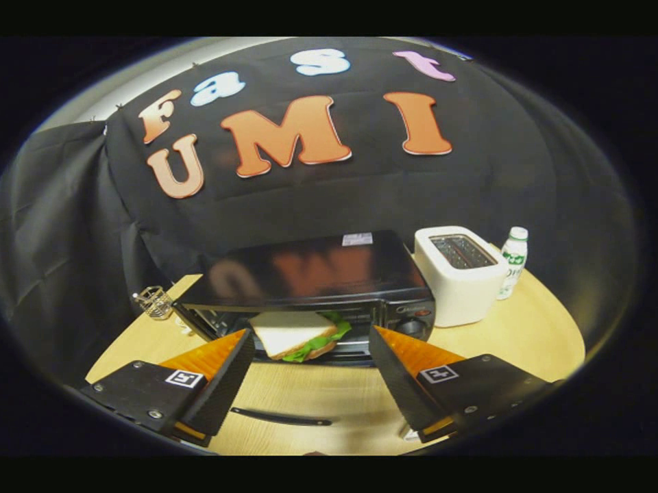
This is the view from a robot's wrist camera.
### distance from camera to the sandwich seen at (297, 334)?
Roughly 28.3 cm from the viewpoint.

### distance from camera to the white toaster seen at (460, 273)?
Roughly 27.3 cm from the viewpoint.

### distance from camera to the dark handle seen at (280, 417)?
Roughly 21.8 cm from the viewpoint.

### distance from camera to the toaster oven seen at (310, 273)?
Roughly 29.0 cm from the viewpoint.

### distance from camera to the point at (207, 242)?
Roughly 89.0 cm from the viewpoint.

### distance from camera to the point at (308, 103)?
Roughly 58.0 cm from the viewpoint.

